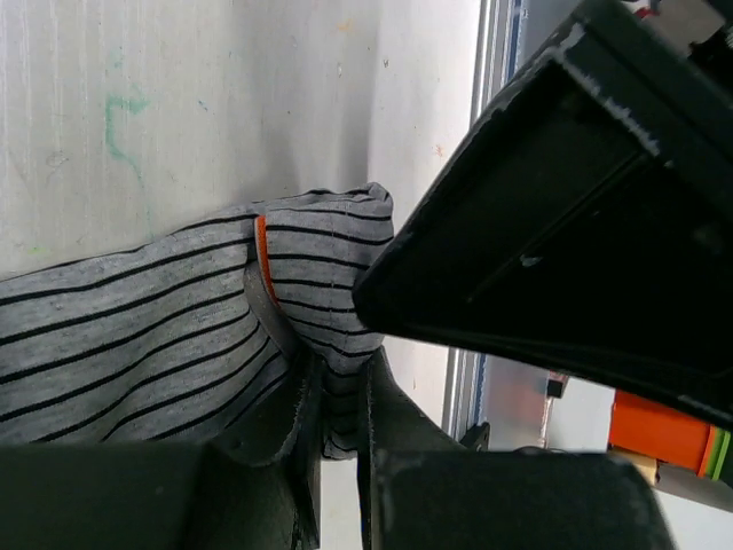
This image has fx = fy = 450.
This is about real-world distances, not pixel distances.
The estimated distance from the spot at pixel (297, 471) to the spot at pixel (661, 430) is 238.8 cm.
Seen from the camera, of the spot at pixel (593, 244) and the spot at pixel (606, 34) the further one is the spot at pixel (593, 244).
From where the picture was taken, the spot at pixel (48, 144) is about 8.0 cm away.
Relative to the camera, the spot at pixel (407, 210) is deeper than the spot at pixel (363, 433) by 13.3 cm.
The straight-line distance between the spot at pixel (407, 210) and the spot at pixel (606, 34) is 15.4 cm.
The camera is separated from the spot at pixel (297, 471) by 6.3 cm.
